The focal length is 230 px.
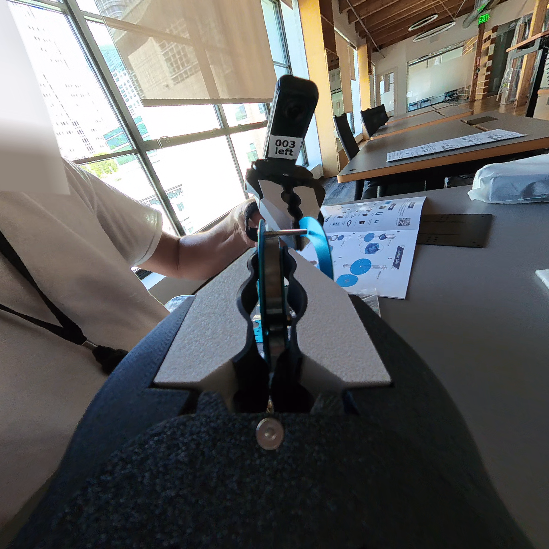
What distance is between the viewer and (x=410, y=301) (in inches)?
11.56

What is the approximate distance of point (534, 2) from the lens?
442.0 centimetres

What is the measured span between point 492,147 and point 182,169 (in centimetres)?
223.3

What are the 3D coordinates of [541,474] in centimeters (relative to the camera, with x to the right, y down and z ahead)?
(16.5, 12.4, 14.3)

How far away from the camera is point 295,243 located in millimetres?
191

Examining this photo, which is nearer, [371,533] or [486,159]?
[371,533]

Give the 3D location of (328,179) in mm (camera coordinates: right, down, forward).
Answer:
(1067, -1877, 4562)

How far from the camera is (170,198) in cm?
212.4

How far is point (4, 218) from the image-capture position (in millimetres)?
251

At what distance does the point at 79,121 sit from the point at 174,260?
5.869 feet

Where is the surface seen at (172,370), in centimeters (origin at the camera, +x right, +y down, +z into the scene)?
(-2.9, 2.8, 6.6)

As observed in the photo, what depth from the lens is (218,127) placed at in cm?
259.2

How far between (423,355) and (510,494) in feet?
0.340

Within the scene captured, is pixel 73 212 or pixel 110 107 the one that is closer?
pixel 73 212

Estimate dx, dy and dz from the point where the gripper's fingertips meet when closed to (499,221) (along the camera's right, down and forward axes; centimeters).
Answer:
(38.6, -7.6, 24.2)

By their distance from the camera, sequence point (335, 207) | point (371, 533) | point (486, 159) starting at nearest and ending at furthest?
1. point (371, 533)
2. point (335, 207)
3. point (486, 159)

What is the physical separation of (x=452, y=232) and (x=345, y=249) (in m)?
0.179

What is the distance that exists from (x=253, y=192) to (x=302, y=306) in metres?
0.171

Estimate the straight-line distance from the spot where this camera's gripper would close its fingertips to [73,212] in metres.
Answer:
0.333

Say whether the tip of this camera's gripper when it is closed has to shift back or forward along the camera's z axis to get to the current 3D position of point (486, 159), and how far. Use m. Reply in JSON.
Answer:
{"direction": "forward", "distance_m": 0.673}

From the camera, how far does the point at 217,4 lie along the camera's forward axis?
2208 millimetres

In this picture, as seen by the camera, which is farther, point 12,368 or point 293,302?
point 12,368

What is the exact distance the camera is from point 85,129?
1.551 m

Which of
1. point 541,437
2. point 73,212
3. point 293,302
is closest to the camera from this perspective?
point 293,302

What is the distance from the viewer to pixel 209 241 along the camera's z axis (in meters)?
0.442

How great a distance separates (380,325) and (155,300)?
0.418 metres

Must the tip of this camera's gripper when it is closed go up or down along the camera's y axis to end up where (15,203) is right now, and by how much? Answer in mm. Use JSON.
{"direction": "up", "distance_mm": 66}
